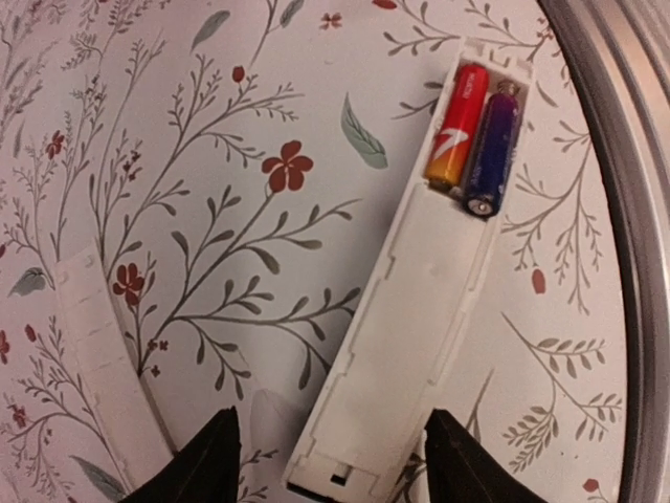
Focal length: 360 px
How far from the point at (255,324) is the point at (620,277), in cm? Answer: 13.7 centimeters
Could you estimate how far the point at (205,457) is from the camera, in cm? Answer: 6.7 centimeters
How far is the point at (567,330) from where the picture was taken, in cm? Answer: 10.3 centimeters
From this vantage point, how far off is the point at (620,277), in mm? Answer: 106 millimeters
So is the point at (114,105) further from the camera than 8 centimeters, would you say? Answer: yes
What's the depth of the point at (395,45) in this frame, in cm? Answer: 12.5 centimeters
